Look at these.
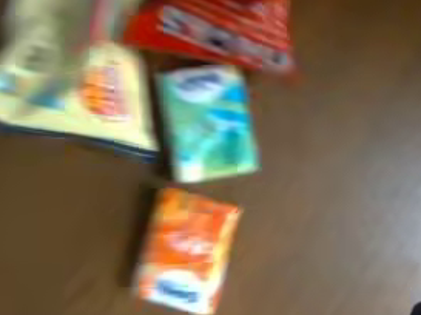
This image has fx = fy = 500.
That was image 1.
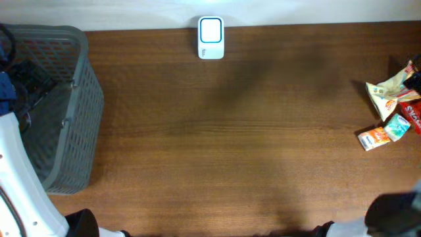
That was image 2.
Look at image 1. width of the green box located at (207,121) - 5.6 cm
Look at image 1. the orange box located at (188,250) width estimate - 6.0 cm
